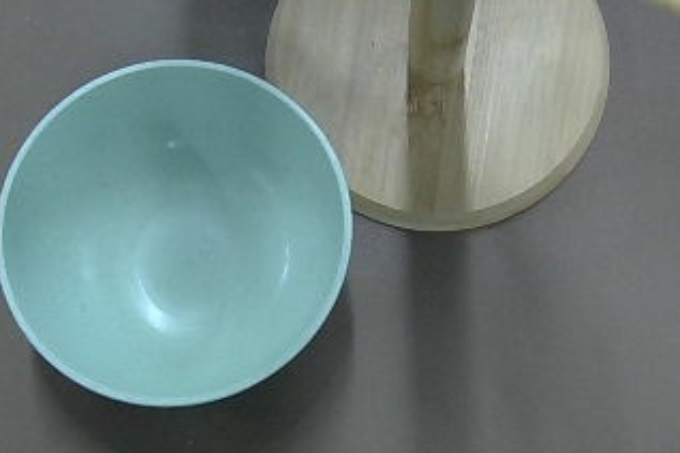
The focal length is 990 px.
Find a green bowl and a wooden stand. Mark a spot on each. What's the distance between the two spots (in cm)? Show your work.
Green bowl: pixel (176, 227), depth ≈ 42.7 cm
Wooden stand: pixel (437, 35), depth ≈ 38.3 cm
Difference across the image ≈ 13.1 cm
Depth difference = 42.7 − 38.3 = 4.4 cm
Total distance = √(difference across the image² + depth difference²) = √(13.1² + 4.4²) = 13.8 cm
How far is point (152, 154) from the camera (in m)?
0.417
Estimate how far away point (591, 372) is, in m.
0.424
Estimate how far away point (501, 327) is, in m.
0.428
